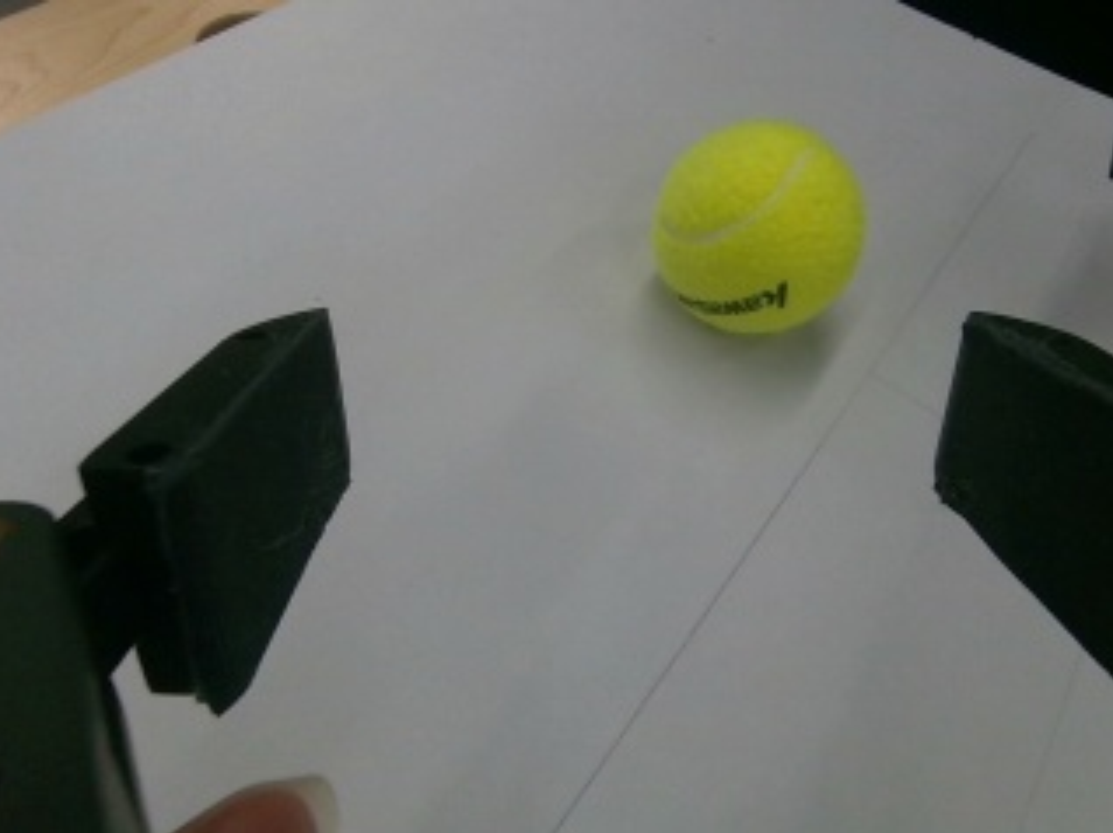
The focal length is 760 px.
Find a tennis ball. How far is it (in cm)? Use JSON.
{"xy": [757, 229], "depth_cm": 21.6}
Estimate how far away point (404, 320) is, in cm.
24.9
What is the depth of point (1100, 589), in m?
0.077
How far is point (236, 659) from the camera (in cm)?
7.6
